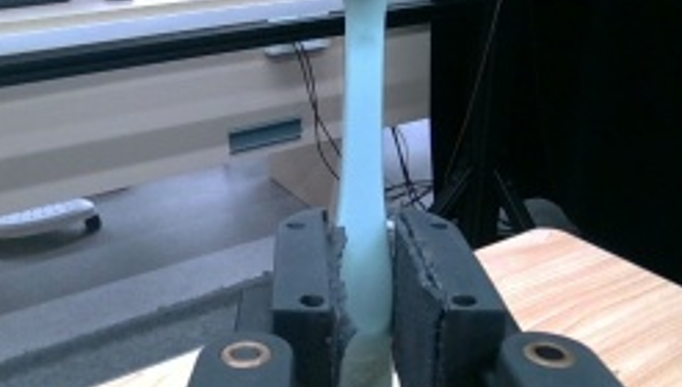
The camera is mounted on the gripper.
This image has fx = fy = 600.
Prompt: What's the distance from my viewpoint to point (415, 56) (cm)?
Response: 181.3 centimetres.

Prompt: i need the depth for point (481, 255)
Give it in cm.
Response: 58.8 centimetres.

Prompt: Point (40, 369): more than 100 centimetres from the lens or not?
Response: Yep.

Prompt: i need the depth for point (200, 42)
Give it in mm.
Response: 1147 millimetres.

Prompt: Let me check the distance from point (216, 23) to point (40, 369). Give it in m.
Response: 0.932 metres.

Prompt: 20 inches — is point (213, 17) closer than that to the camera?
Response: Nope.

